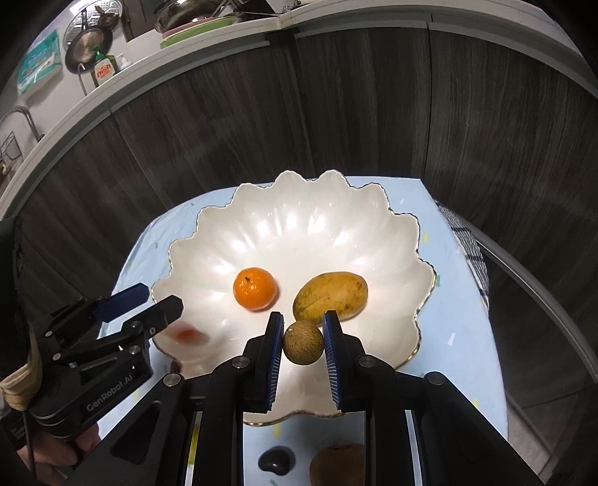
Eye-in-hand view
Q: How much distance separates the camera from the spot at pixel (x=445, y=110) (centimetres)? Answer in JSON.
A: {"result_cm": 23.9}
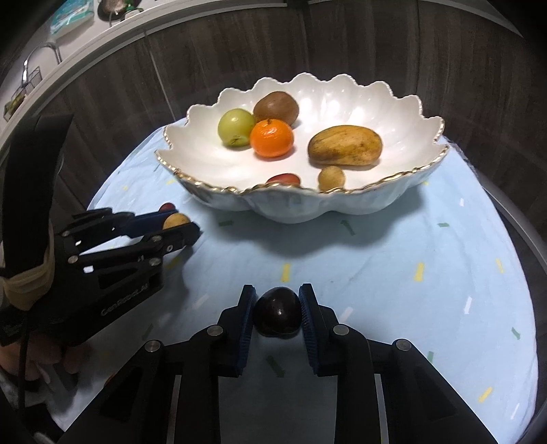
Q: How much distance separates the camera from the spot at pixel (x=107, y=149) (centimetres)? Answer in JSON.
A: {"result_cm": 39.6}
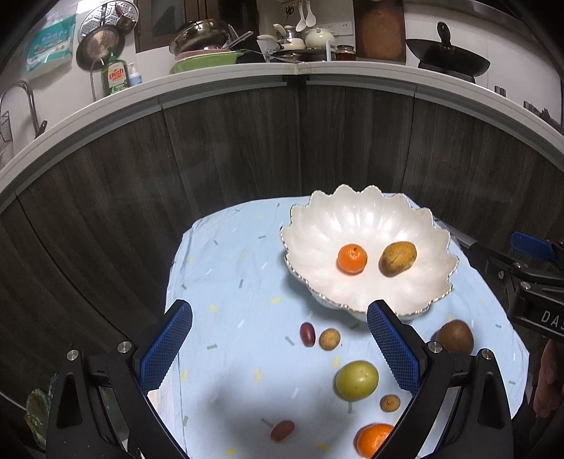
Q: How much distance separates the camera from the spot at pixel (x=330, y=270) (centimetres)? Answer in JSON.
A: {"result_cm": 33.3}
